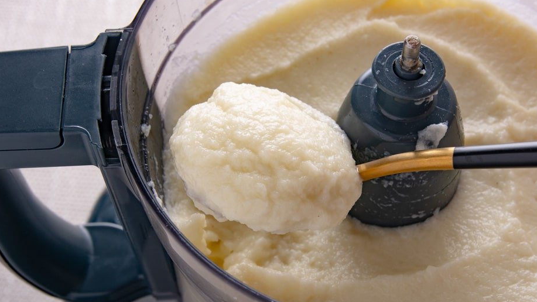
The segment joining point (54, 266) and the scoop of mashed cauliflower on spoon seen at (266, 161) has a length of 0.106 m.
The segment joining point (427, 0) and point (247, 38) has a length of 0.072 m.
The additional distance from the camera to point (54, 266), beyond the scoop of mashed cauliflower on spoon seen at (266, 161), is 0.060 m.
